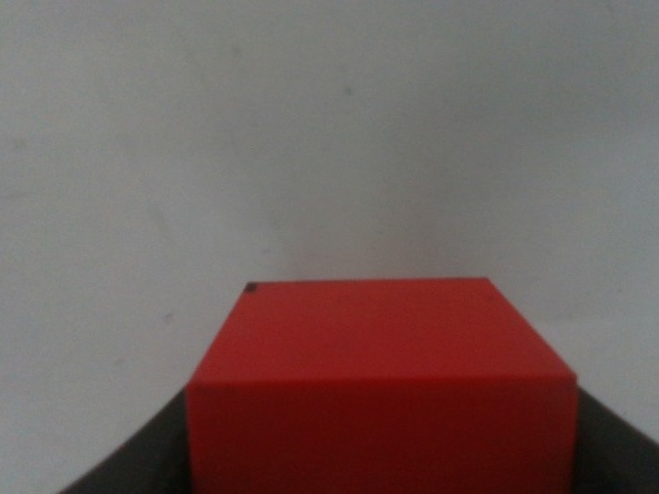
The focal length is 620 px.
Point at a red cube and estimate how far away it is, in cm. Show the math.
Position in the image: (380, 384)
Edges: (187, 386), (575, 386)
Size in the image = 575 - 187 = 388 px
Actual size: about 5.8 cm
Distance from the camera = focal length * actual size / size in the image = 620 * 5.8 / 388 = 9.3 cm
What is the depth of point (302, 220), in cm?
16.0
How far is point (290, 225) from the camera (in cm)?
16.0
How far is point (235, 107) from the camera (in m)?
0.16
